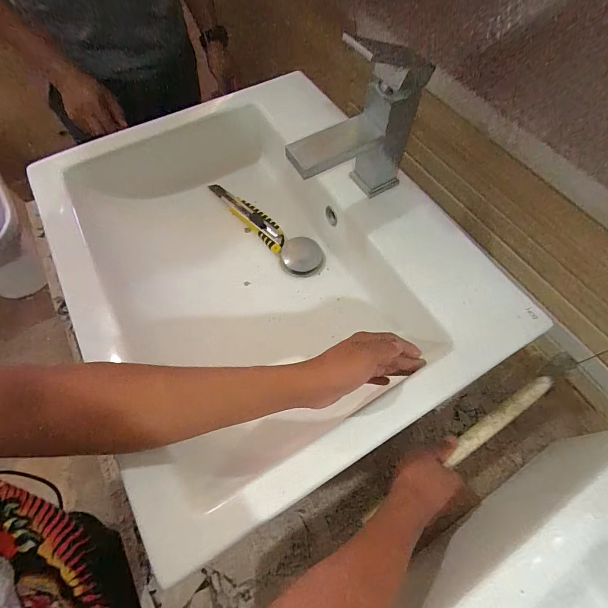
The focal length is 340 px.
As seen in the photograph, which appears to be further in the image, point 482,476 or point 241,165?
point 241,165

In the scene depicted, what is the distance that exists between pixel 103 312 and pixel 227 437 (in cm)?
21.2

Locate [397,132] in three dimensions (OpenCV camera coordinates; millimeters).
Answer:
(107, -197, 385)

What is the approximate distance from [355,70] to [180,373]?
23.85 inches

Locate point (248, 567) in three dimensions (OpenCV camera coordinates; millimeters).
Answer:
(-65, 313, 398)

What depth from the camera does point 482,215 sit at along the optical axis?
0.517m

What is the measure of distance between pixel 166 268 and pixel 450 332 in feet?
1.373

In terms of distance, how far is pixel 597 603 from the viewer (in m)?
0.340

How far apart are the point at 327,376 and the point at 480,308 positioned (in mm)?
212

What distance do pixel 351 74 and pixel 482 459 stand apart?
669 millimetres

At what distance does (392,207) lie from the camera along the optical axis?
45.6cm

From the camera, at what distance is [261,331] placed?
1.606ft

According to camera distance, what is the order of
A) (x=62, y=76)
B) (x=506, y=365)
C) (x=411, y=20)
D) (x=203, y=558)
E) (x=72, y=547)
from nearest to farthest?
1. (x=203, y=558)
2. (x=72, y=547)
3. (x=411, y=20)
4. (x=506, y=365)
5. (x=62, y=76)

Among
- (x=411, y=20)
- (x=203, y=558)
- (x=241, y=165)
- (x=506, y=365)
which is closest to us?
(x=203, y=558)

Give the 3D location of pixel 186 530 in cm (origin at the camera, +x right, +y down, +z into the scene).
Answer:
(-10.1, 19.5, 28.9)

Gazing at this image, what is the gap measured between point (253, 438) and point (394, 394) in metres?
0.165

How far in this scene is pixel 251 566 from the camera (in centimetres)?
39.9

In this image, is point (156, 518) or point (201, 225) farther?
point (201, 225)

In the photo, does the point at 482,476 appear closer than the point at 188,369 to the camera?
No

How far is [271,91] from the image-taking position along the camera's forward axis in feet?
1.922

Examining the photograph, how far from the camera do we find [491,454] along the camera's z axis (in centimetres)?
46.1

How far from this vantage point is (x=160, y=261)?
52.8 centimetres

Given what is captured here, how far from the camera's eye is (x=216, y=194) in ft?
1.929
